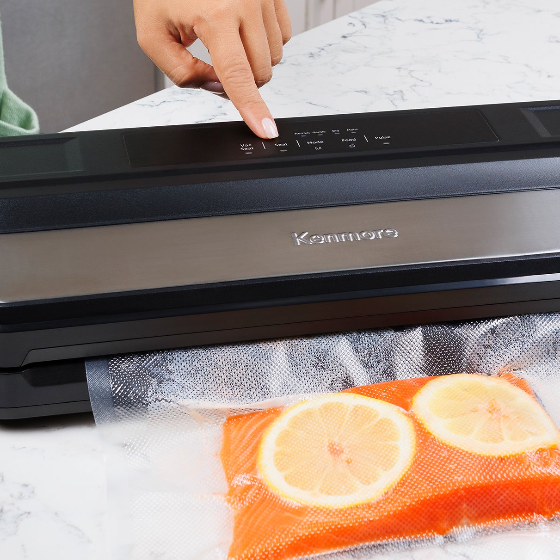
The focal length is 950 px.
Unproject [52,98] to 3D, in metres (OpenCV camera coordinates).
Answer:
(-0.51, -0.41, 2.14)

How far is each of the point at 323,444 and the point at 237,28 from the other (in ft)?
1.20

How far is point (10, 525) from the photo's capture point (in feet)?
1.80

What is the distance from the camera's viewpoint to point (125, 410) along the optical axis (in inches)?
23.6

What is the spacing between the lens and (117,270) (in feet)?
2.01

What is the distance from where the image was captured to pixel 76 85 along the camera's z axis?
218 cm

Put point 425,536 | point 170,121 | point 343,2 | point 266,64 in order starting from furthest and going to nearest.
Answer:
1. point 343,2
2. point 170,121
3. point 266,64
4. point 425,536

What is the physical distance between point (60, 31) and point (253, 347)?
162 cm

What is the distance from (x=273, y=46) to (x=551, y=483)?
45 centimetres

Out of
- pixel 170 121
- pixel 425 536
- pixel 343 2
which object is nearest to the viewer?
pixel 425 536

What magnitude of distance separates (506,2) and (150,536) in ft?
3.06

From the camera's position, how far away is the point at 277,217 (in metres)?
0.66

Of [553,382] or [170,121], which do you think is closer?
[553,382]

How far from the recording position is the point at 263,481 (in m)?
0.54

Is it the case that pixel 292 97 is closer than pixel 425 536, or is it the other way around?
pixel 425 536

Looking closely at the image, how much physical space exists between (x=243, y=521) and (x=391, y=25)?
80 cm

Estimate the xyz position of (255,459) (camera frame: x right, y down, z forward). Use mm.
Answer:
(-14, 105, 557)

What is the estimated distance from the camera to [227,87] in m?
0.76

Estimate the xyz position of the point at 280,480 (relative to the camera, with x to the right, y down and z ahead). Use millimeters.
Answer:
(1, 113, 539)

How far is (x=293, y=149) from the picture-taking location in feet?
2.35

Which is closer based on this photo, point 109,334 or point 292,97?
point 109,334

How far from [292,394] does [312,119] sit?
25 cm

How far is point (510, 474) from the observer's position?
1.76 feet
